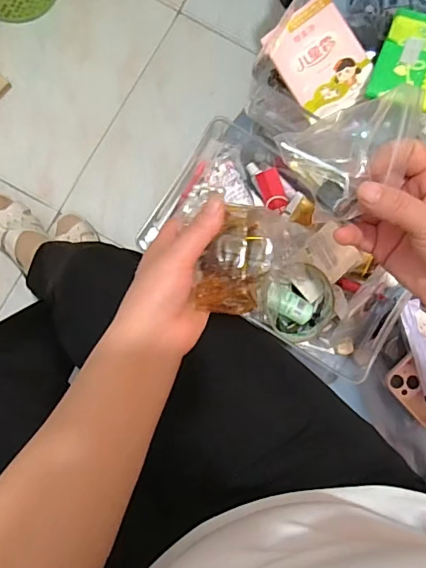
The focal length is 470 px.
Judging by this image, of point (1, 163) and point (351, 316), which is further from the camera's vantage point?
point (1, 163)

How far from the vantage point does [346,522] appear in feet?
0.926

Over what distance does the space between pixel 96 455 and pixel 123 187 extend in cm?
73.4

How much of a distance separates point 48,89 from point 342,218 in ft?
2.925

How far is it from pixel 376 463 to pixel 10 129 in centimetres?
94.5

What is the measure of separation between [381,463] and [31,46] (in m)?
1.049

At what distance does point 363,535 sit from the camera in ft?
0.868

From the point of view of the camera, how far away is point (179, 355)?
34.5cm

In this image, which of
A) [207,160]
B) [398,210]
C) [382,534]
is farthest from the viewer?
[207,160]

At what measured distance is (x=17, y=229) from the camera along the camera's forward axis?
85.2 cm

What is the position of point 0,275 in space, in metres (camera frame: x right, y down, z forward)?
(-0.426, -0.015, 0.954)

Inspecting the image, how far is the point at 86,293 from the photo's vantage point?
18.69 inches

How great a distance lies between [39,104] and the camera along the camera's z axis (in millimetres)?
1002

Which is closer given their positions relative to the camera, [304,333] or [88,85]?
[304,333]

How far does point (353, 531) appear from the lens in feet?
0.884

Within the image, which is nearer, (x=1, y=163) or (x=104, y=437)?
(x=104, y=437)

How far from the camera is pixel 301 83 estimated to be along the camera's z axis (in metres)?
0.409

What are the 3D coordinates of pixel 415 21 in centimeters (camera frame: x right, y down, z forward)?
(17.3, -22.2, 39.5)

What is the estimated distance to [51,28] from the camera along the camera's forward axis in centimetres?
102.4

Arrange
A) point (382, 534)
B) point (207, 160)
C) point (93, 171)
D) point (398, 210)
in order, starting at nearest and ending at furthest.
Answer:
point (382, 534), point (398, 210), point (207, 160), point (93, 171)

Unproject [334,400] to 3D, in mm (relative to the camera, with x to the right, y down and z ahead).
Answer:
(124, 120, 466)

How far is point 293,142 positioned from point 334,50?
14.2 centimetres

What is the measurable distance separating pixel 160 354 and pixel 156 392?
0.089 ft
